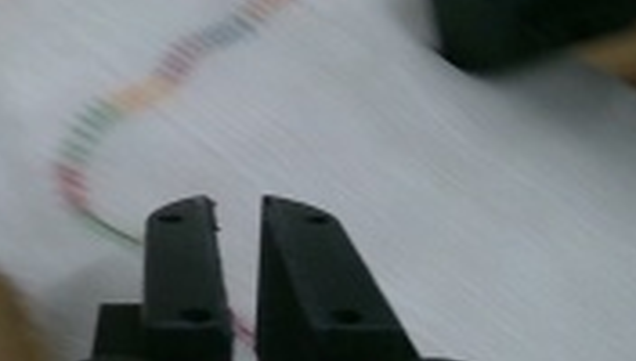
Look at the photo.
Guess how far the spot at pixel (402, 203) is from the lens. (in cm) 15.7 centimeters
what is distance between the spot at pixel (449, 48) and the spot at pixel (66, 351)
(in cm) 11.1 centimeters
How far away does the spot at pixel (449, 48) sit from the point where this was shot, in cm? 18.3 centimeters
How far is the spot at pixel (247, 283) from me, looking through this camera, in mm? 124 millimeters
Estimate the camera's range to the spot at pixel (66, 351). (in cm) 11.0 centimeters
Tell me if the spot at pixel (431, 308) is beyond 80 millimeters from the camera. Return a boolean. true
